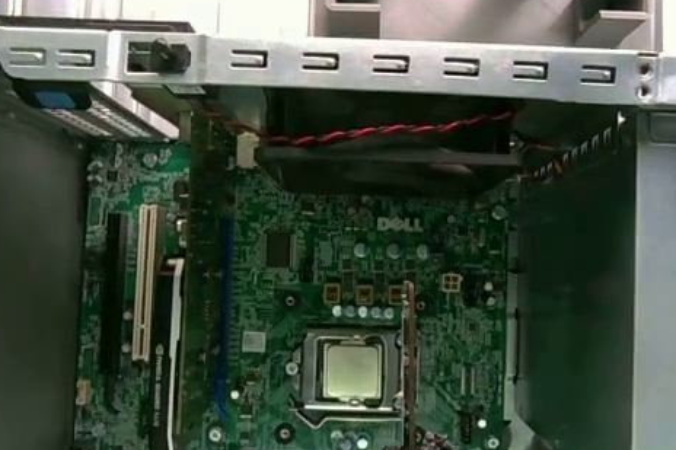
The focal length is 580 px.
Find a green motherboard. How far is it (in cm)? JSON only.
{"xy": [278, 283], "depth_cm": 33.3}
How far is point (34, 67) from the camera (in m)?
0.177
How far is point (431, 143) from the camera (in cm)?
19.3
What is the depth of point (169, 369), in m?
0.259
